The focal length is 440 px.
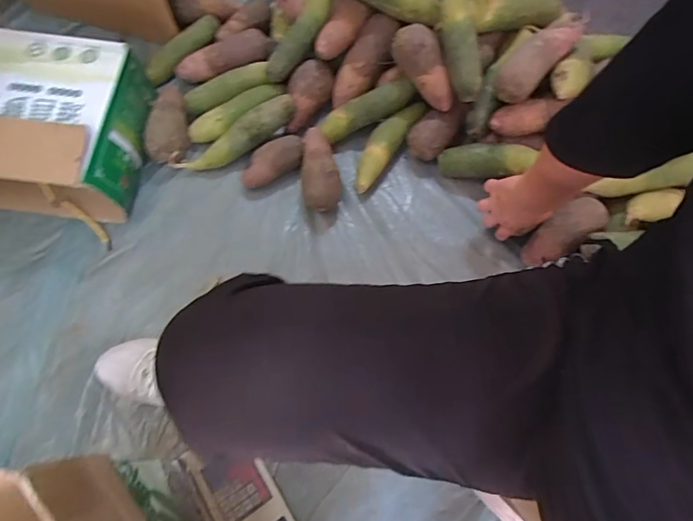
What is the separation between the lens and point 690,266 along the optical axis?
226 millimetres

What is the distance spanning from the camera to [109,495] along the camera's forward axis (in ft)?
1.111

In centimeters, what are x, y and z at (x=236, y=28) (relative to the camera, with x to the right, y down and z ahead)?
(-22.0, -46.2, 87.1)

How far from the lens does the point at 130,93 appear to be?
2.390ft

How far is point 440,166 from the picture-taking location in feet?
2.575

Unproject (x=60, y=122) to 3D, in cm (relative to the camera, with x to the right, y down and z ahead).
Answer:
(-43.4, -21.0, 66.2)

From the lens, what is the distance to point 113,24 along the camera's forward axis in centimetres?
91.9

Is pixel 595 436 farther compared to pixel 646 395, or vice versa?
pixel 595 436

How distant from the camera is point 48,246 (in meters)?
0.735

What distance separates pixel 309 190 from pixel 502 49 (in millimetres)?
440

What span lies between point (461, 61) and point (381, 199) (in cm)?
25.5

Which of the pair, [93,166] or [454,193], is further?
[454,193]

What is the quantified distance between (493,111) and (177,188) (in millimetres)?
573

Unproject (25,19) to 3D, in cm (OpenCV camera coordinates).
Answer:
(-67.9, -50.9, 92.5)

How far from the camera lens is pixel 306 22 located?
0.797 meters

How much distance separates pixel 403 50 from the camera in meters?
0.725

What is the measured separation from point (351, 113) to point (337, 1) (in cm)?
21.2

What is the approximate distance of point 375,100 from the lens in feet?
2.554

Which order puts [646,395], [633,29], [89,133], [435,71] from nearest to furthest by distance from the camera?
[646,395]
[89,133]
[435,71]
[633,29]

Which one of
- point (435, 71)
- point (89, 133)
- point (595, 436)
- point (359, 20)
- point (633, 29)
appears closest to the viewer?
point (595, 436)

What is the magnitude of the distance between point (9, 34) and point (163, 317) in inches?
20.74

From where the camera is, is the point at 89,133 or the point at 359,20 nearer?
the point at 89,133

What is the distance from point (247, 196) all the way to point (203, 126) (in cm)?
15.2
